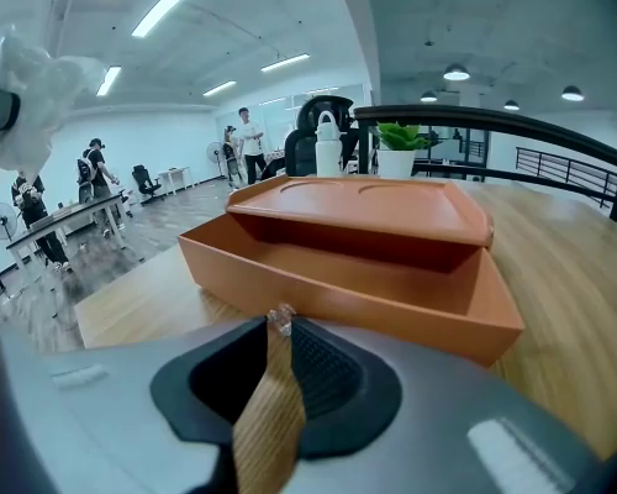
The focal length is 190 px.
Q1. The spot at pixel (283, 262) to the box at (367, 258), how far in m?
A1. The 3D distance between the spot at pixel (283, 262) and the box at (367, 258) comes to 0.09 m.

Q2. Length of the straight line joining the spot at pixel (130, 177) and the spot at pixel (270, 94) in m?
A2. The vector from the spot at pixel (130, 177) to the spot at pixel (270, 94) has a length of 4.65 m.

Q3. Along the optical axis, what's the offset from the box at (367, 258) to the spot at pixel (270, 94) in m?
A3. The depth gap between the box at (367, 258) and the farther spot at pixel (270, 94) is 3.95 m.

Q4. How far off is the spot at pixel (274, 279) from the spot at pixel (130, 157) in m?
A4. distance from the spot at pixel (130, 157) to the spot at pixel (274, 279) is roughly 6.15 m

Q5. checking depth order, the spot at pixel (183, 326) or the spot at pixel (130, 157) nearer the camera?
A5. In the depth comparison of the spot at pixel (183, 326) and the spot at pixel (130, 157), the closer one is the spot at pixel (183, 326).

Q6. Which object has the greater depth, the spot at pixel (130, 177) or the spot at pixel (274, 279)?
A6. For the spot at pixel (130, 177) versus the spot at pixel (274, 279), the deeper object is the spot at pixel (130, 177).

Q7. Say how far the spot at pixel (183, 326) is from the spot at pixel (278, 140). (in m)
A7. The spot at pixel (183, 326) and the spot at pixel (278, 140) sit about 5.67 m from each other.

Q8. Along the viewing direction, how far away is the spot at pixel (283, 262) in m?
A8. The scene depth at the spot at pixel (283, 262) is 0.20 m.

